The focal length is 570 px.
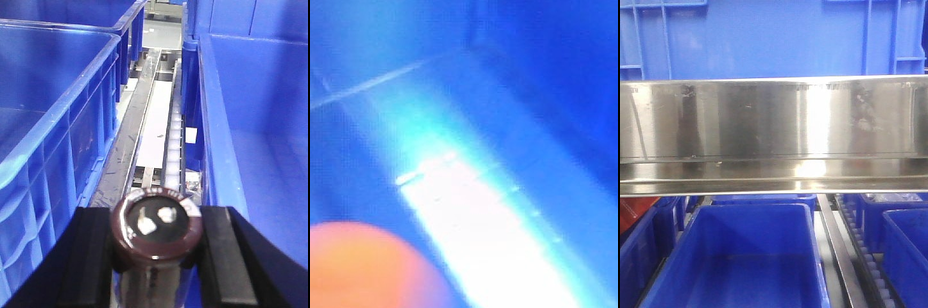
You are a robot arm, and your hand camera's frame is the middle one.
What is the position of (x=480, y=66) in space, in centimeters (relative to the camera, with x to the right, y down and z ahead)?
(1.2, -6.3, 41.1)

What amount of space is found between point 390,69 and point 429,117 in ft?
0.141

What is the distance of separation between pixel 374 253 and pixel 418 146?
0.135 metres

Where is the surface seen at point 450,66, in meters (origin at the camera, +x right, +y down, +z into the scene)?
(-0.009, -0.062, 0.405)

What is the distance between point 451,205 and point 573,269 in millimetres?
80

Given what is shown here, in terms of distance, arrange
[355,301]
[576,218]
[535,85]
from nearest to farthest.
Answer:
[355,301], [576,218], [535,85]

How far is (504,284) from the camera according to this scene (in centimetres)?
30.6

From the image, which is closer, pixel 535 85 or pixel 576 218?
pixel 576 218

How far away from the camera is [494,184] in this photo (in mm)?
352

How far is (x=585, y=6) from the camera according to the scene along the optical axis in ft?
1.063

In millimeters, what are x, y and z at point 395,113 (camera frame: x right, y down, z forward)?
(-45, -27, 377)

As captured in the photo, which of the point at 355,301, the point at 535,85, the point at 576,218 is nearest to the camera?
the point at 355,301

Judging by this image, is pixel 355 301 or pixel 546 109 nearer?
pixel 355 301

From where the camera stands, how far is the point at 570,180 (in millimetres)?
353

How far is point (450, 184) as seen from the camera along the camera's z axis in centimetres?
35.0

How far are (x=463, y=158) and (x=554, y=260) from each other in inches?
3.48

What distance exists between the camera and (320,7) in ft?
1.080

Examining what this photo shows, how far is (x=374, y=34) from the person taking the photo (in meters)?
0.366

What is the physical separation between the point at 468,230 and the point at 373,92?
0.390 ft

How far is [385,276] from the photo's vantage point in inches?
8.92

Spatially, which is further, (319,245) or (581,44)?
(581,44)

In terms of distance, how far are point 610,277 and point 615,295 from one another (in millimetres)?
11

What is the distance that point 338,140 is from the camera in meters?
0.357
